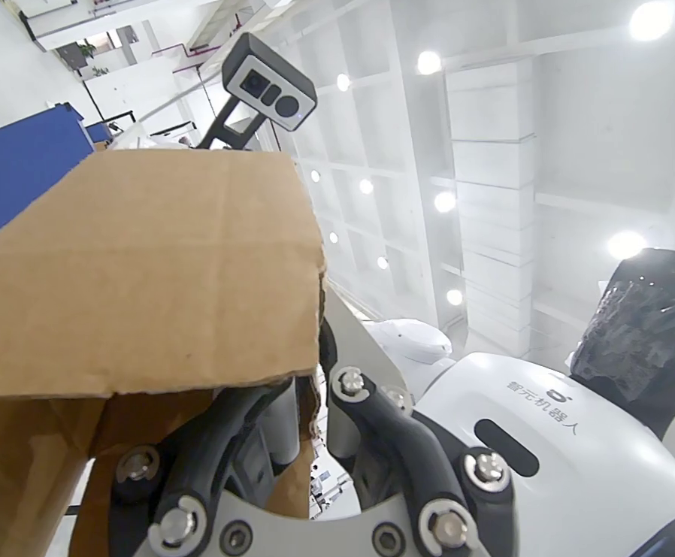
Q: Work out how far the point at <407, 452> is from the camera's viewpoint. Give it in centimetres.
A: 7.3 centimetres
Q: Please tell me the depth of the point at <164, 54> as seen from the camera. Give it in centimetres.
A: 615.3 centimetres
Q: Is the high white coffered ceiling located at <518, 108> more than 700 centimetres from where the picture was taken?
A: no
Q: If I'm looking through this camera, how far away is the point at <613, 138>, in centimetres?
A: 333.3 centimetres
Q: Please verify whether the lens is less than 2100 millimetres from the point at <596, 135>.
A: no
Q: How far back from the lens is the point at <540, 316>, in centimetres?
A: 482.4 centimetres
